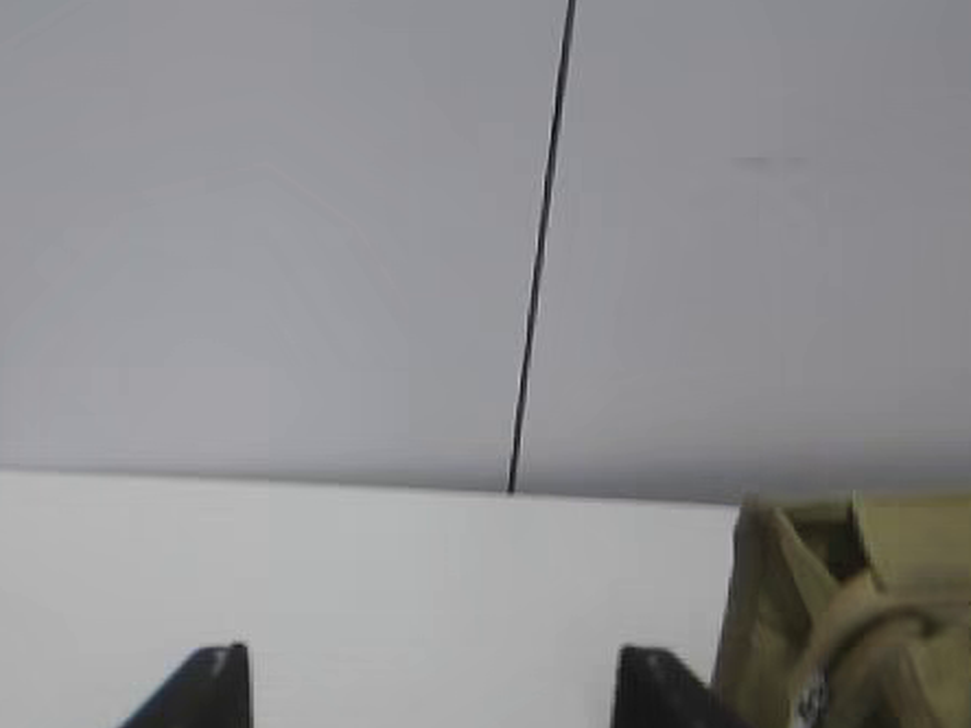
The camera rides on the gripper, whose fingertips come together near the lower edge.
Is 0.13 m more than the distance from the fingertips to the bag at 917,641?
No
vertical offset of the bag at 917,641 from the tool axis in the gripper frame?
Down by 0.095 m
